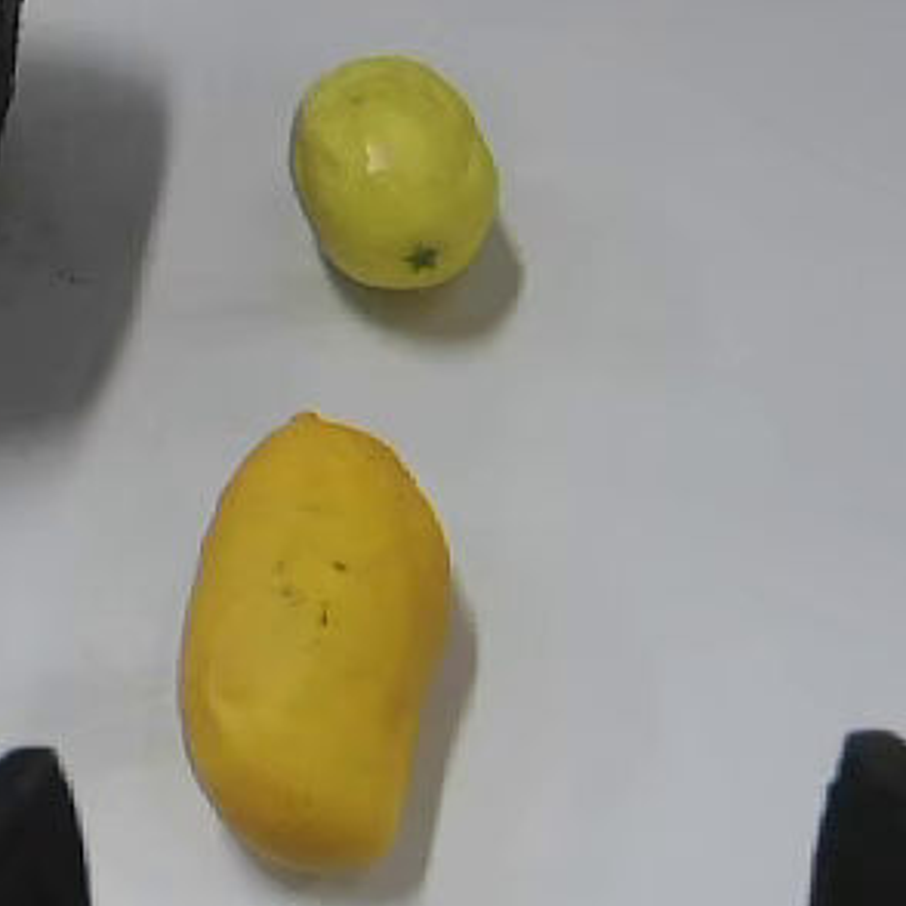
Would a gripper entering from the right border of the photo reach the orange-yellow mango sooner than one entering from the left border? no
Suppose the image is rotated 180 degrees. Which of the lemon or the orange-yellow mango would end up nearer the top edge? the orange-yellow mango
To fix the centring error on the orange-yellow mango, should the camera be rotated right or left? left
